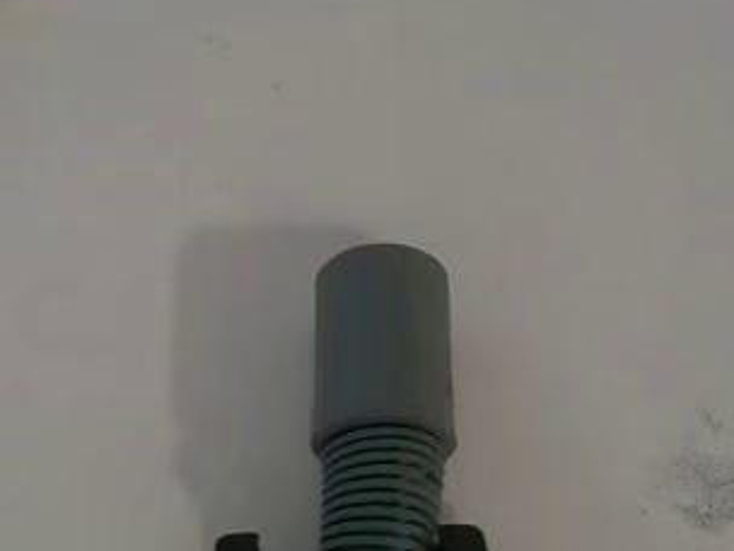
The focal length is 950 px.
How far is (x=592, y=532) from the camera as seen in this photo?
0.646 ft

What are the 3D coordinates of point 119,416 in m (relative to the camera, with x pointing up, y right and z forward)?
(-0.031, -0.055, 0.206)

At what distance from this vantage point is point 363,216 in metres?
0.233

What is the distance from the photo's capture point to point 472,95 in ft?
0.820

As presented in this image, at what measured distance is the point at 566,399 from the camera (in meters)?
0.212

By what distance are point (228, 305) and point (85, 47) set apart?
0.086m

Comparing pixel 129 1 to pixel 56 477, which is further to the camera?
pixel 129 1

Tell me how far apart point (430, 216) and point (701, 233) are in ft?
0.213

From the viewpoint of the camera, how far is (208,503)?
197 mm

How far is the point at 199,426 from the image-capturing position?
206 millimetres

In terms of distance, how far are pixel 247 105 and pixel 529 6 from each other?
0.264 ft

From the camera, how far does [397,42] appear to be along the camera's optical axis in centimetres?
25.7

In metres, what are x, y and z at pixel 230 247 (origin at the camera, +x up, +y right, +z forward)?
(0.006, -0.033, 0.228)

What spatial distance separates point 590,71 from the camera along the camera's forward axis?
254 millimetres

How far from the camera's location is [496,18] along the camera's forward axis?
26.1cm

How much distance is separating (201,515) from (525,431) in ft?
0.238

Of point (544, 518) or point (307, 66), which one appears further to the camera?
point (307, 66)

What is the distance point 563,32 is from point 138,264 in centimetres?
12.7

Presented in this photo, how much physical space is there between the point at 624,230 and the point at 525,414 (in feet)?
0.178

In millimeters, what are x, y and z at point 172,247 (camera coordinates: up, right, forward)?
(6, -47, 228)

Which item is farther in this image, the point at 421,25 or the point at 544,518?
the point at 421,25
